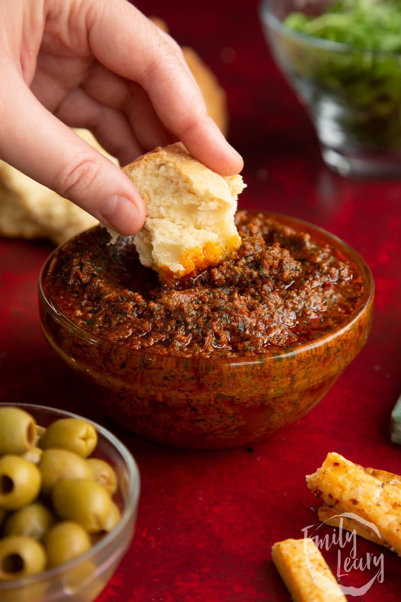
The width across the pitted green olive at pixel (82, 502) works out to 0.019 m.
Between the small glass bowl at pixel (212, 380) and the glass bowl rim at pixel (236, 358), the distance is 0.012 m.
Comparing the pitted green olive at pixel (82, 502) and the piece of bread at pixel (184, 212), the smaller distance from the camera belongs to the pitted green olive.
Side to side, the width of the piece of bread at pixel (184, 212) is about 0.048 m.
